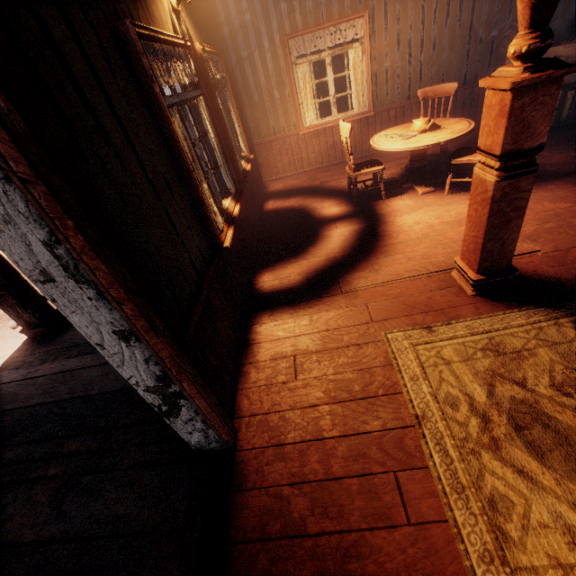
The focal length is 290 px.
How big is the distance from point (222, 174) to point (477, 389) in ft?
10.7

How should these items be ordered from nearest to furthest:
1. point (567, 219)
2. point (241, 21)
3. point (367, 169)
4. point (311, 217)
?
point (567, 219) → point (367, 169) → point (311, 217) → point (241, 21)

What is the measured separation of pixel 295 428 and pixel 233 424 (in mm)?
451

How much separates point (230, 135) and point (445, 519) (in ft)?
15.4

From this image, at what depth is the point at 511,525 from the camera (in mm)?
1417

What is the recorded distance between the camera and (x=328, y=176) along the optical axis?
19.8 feet

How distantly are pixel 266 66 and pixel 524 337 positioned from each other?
246 inches

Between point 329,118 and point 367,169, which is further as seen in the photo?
point 329,118

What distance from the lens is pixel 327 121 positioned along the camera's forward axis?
6.17m

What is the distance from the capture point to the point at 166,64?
228cm

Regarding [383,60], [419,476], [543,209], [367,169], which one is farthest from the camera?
[383,60]

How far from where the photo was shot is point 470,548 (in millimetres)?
1392

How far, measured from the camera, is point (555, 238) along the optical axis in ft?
9.83

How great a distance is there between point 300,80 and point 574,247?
539 cm

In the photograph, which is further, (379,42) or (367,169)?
(379,42)

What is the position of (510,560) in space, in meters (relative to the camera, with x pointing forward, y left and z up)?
(1.33, -1.03, -1.26)

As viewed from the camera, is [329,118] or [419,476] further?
[329,118]

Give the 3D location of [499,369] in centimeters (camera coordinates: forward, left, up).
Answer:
(203, -149, -57)

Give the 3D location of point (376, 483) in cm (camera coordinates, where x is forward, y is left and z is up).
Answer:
(170, -52, -115)

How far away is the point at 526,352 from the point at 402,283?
117 cm

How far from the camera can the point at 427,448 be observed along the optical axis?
1761 millimetres

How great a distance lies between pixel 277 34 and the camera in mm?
5348

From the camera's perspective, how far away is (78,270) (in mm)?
1130
